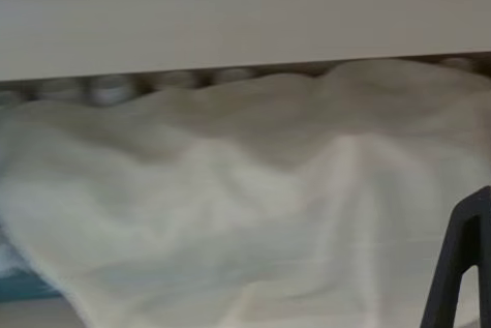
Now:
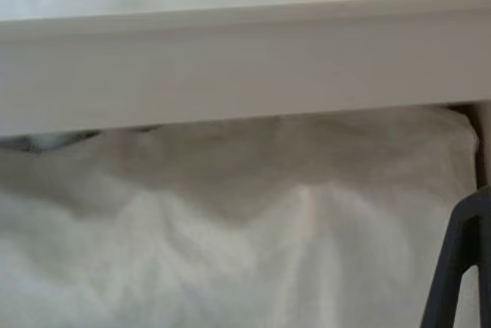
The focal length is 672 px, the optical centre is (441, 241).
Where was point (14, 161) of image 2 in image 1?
[83, 114]
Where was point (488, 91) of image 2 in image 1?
out of view
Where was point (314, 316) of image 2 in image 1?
[352, 257]
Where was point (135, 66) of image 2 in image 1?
[214, 12]
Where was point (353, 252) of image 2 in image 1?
[388, 199]
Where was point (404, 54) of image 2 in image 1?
[446, 5]
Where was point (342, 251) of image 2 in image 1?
[379, 197]
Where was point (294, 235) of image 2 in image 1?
[336, 181]
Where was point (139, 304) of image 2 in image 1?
[193, 244]
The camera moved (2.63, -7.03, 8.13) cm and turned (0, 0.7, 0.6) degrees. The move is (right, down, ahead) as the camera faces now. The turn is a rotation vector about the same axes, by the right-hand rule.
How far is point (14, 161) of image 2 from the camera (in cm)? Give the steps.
Match in image 1: (83, 114)
Lens distortion: small
Without the rotation = (83, 114) rotated by (0, -0.7, -0.6) degrees = (71, 117)
Parallax in x = 71 - 14 = 57 px
Pixels from centre = 71 - 441 = -370 px
Depth = (focal length * move right - pixels from centre * move ahead) / parallax = (672 * 2.63 - (-370) * 8.13) / 57 = (1767.36 - (-3008.1)) / 57 = 4775.46 / 57 = 83.8 cm
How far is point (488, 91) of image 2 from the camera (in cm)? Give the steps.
Match in image 1: out of view, so can't triangulate
Depth by eye: about 61.6 cm
